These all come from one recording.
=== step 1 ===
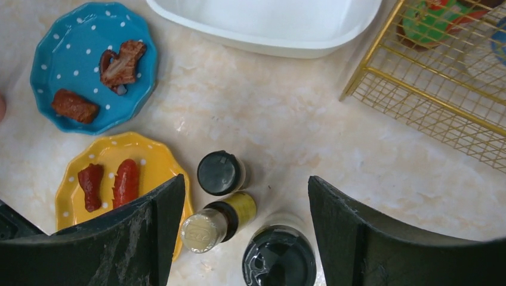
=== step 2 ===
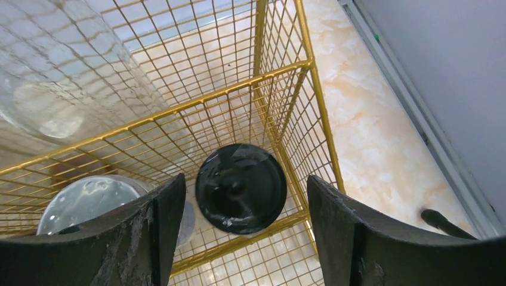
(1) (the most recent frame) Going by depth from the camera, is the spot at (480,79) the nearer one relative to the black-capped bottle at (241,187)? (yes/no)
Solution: no
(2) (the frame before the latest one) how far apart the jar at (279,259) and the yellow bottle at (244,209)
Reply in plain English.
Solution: About 6.7 cm.
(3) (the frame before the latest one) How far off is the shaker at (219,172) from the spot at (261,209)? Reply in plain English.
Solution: 11.8 cm
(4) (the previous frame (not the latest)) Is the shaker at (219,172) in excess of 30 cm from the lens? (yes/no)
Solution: no
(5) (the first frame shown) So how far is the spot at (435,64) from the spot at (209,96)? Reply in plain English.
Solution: It comes to 28.9 cm.
